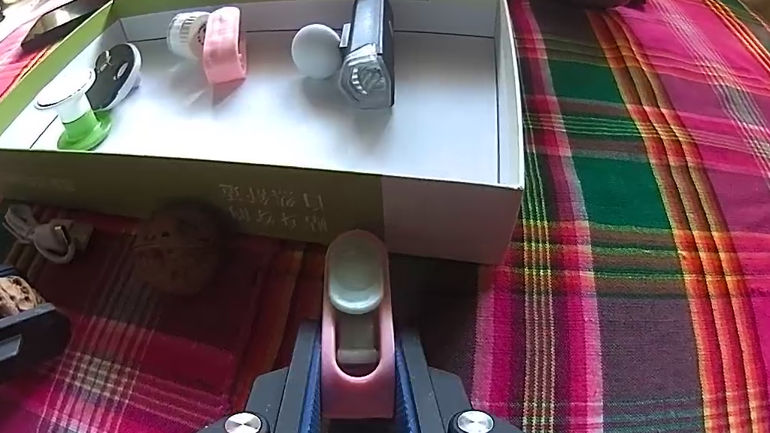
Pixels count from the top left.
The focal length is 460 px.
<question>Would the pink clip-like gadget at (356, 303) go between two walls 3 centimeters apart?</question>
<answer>Yes</answer>
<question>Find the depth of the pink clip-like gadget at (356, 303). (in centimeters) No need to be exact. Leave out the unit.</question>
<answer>11</answer>
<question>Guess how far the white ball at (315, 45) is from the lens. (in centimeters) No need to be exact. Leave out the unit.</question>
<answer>20</answer>
